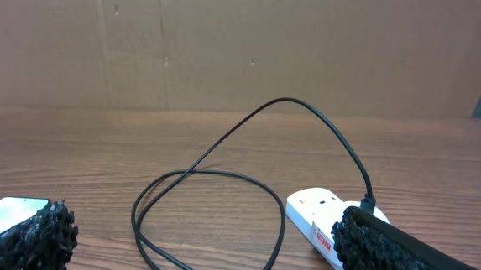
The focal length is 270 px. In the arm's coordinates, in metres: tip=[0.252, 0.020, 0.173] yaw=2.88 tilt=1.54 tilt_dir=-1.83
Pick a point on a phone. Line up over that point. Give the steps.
Phone: pixel (13, 209)
Going straight down, the gripper lands: below the picture
Error right in the picture: about -0.258 m
Error up in the picture: about 0.191 m
Picture right, in the arm's axes = (cos(yaw), sin(yaw)) = (cos(2.88), sin(2.88)) = (-0.966, 0.259)
Picture up, in the arm's axes = (-sin(yaw), cos(yaw)) = (-0.259, -0.966)
Move = error right * picture right + error up * picture up = -0.258 * (-0.966, 0.259) + 0.191 * (-0.259, -0.966) = (0.200, -0.251) m
Goal = tip + move = (0.252, 0.020) + (0.200, -0.251) = (0.452, -0.231) m
Length of the move = sqrt(0.200^2 + (-0.251)^2) = 0.321 m
Lined up to begin with (within 0.02 m)? 0.321 >= 0.02, so no
